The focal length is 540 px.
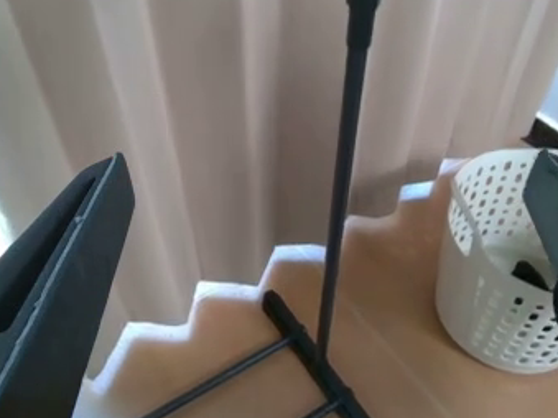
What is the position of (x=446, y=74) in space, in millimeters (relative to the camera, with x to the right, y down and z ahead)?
(377, -303, 1194)

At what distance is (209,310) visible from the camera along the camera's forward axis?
1.227 metres

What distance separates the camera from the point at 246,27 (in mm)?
779

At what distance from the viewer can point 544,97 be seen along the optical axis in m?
1.515

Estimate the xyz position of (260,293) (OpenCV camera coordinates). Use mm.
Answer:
(-42, 194, 1254)

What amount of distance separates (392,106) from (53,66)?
2.257 feet

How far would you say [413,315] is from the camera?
1221mm

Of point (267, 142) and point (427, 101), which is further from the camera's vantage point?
point (427, 101)

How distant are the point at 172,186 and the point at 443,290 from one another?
597 mm

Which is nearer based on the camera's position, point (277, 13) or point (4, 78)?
point (4, 78)

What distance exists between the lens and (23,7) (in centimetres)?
63.6

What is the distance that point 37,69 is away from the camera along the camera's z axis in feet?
2.279

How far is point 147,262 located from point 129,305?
14.9 cm

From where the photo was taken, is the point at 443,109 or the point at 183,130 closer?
the point at 183,130

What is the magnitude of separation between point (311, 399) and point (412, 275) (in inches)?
15.59

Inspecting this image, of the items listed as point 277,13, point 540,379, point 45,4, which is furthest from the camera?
point 540,379

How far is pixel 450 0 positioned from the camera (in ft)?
3.401

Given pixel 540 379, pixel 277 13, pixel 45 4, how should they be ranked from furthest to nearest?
pixel 540 379, pixel 277 13, pixel 45 4

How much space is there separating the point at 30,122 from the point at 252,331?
66.5 cm

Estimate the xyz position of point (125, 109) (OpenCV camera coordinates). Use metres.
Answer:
(-0.216, -0.142, 0.763)

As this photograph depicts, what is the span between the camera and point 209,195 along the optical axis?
3.364ft

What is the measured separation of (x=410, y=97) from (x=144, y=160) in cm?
58.5

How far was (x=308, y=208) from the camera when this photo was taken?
3.998 feet
